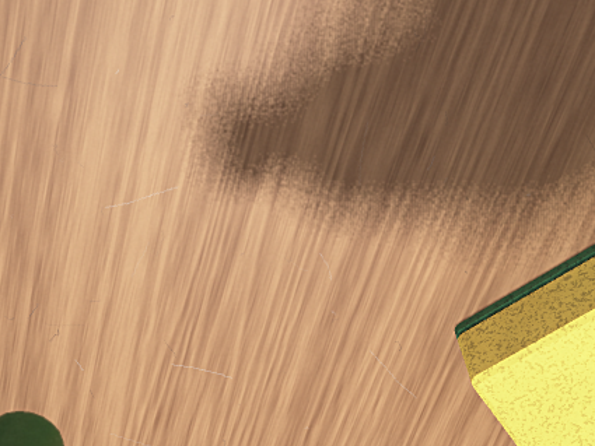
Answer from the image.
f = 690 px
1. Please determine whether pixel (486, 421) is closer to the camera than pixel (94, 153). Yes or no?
no
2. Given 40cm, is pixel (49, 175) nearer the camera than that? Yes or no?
yes
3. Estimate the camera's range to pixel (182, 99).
23.5cm
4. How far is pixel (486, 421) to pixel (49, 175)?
19.7cm
